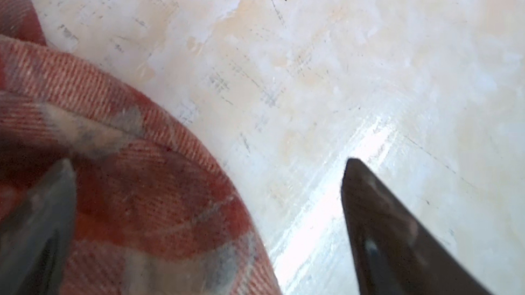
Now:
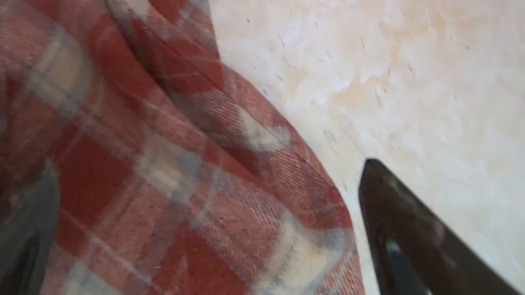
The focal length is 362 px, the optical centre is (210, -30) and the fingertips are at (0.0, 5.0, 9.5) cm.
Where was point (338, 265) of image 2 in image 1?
[234, 292]
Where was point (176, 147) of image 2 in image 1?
out of view
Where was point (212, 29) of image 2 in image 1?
out of view
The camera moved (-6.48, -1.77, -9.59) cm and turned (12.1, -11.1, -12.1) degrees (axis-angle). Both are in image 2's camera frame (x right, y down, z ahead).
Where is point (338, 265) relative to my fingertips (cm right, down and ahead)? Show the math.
Match in image 1: (234, 292)
Lens distortion: small
Without the rotation = (234, 292) rotated by (-12.1, 11.1, 12.1) degrees = (224, 476)
Parallax in y = 476 − 265 = 211 px
Pixels from centre = 476 − (-30) = 506 px
Depth = (focal length × move down − pixels from centre × move ahead) ÷ parallax = (362 × (-1.77) − 506 × (-9.59)) ÷ 211 = (-640.74 − (-4852.54)) ÷ 211 = 4211.8 ÷ 211 = 20.0 cm
Right of the camera ≈ 7.1 cm
Down from the camera ≈ 15.3 cm
From the fingertips = (right, down, depth) − fingertips = (7.1, 15.3, 20.0) − (0.0, 5.0, 9.5) = (7.1, 10.3, 10.5) cm
Between the fingers? no
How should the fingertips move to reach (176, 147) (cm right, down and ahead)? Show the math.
Match in image 1: out of view, so can't triangulate
Depth ≈ 20.5 cm
Right of the camera ≈ -1.9 cm
Down from the camera ≈ 9.4 cm
From the fingertips = (right, down, depth) − fingertips = (-1.9, 9.4, 20.5) − (0.0, 5.0, 9.5) = (-1.9, 4.4, 11.0) cm
Between the fingers? no
